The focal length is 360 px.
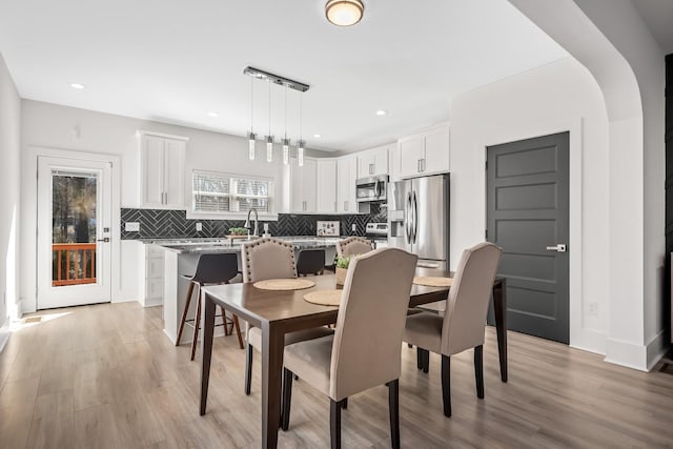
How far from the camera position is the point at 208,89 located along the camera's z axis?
156 inches

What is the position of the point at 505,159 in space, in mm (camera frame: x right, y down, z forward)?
(1716, -663, 3658)

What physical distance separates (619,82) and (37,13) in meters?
4.20

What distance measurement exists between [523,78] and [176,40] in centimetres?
315

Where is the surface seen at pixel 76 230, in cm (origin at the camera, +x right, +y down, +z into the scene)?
(-340, 8, 470)

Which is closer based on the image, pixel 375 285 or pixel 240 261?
pixel 375 285

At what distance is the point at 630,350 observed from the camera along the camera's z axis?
275 centimetres

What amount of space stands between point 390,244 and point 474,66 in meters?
2.41

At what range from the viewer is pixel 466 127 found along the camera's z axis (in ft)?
13.1

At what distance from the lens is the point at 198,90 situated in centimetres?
399

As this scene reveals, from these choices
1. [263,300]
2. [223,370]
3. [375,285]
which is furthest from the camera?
[223,370]

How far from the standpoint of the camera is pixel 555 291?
3.31 m

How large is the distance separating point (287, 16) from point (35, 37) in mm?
2088

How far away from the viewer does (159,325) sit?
12.6 feet

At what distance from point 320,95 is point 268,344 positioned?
3.32 metres

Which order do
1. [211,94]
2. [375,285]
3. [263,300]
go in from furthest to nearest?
[211,94], [263,300], [375,285]

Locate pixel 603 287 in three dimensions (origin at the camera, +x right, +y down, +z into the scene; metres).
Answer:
(2.25, 0.53, 3.04)

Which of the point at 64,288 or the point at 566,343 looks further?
the point at 64,288

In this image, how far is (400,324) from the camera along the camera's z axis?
1.72 m

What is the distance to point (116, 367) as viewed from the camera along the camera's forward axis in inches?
106

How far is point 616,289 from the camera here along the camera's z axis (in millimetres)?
2861

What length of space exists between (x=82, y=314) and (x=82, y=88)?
2.59 m

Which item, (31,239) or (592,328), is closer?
(592,328)
